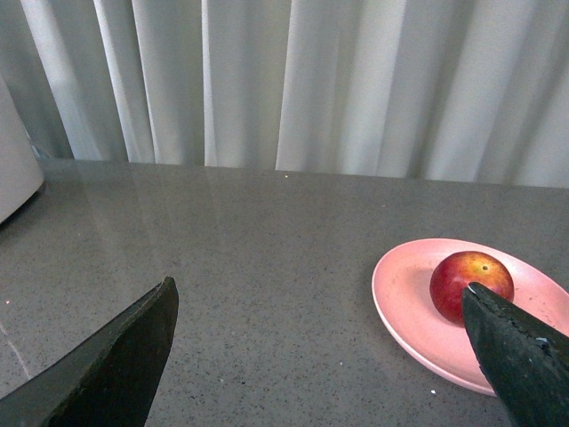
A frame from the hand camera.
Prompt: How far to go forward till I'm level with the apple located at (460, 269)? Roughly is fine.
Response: ~0.21 meters

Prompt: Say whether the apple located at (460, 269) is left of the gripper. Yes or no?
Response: no

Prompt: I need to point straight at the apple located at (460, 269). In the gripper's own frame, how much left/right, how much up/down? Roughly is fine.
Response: right by 0.17 meters / down by 0.16 meters

